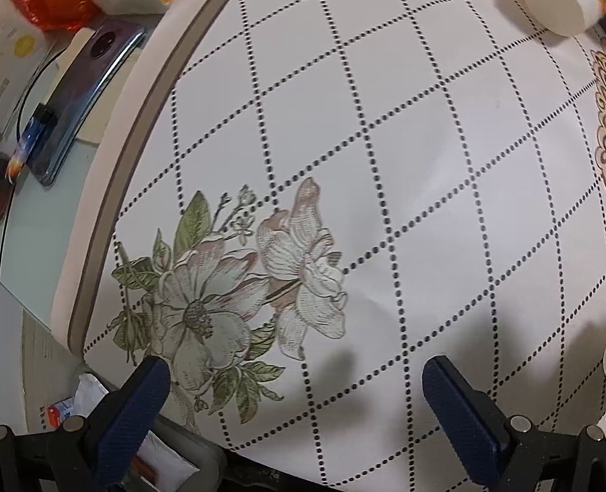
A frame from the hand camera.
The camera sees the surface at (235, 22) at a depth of 0.181 metres.
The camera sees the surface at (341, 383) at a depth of 0.163 metres.
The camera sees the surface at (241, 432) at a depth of 0.167 metres.
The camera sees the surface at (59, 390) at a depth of 0.471 metres.
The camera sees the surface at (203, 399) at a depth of 0.171 metres.
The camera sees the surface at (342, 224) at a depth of 0.167 metres.
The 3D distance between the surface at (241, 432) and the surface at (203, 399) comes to 0.032 metres.
